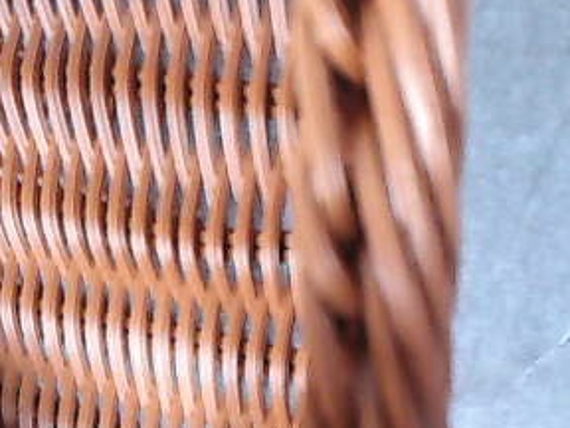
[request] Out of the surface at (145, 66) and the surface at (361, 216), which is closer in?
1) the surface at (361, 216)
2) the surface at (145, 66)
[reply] 1)
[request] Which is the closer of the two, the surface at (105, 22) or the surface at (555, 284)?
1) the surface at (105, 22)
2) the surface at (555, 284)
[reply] 1)
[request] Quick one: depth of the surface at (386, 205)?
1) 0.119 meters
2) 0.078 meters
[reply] 2)
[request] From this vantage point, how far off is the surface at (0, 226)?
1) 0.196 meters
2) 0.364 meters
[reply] 1)
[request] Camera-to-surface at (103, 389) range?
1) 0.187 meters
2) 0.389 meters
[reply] 1)
